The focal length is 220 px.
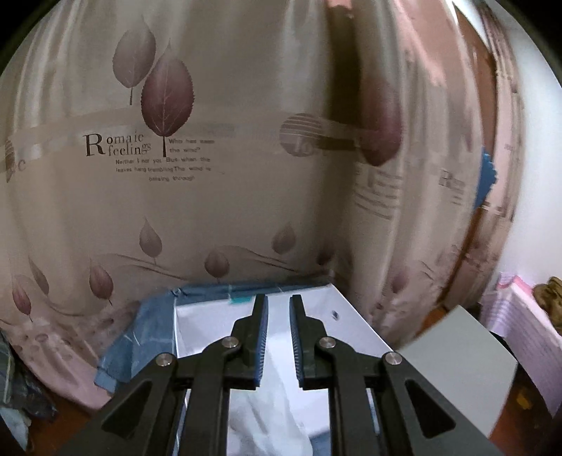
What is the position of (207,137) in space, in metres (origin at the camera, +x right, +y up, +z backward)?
(-0.113, 0.170, -0.306)

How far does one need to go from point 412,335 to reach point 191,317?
3.207ft

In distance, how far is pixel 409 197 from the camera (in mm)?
414

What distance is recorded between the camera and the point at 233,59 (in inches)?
9.36

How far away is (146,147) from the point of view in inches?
11.16

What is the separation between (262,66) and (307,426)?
1.845ft

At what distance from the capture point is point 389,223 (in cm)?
31.7

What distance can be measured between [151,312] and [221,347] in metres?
0.41

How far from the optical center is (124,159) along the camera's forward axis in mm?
280

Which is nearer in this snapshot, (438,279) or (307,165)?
(307,165)

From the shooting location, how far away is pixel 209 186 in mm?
362

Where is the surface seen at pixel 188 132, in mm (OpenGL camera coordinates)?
(-142, 176, -292)

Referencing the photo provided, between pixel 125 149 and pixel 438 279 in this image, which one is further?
pixel 438 279

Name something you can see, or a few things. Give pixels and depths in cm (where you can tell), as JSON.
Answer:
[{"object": "grey panel", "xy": [467, 368]}, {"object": "white garment", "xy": [267, 414], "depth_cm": 25.9}, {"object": "leaf-printed curtain", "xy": [158, 158], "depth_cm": 30.1}, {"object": "white box", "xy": [211, 326], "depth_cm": 33.0}]

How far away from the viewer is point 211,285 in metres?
0.51

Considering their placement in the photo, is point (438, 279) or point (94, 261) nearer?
point (94, 261)

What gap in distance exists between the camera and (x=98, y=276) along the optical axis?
1.111 feet

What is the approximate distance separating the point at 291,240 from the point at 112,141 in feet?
1.36
